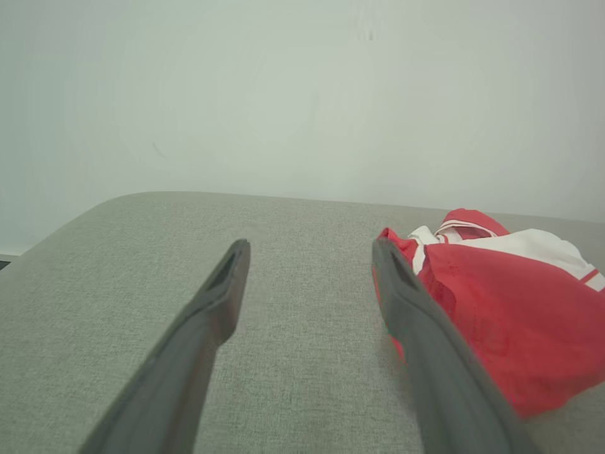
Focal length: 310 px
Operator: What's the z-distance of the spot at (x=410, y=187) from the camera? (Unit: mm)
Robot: about 650 mm
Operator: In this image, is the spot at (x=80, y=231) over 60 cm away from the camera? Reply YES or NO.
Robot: NO
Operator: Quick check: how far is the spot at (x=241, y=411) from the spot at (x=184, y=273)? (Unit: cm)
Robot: about 14.9 cm
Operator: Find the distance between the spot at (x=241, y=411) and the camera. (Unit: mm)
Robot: about 187 mm
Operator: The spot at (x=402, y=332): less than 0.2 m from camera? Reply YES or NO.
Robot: YES
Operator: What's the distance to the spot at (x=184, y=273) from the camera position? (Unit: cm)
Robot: about 29.4 cm
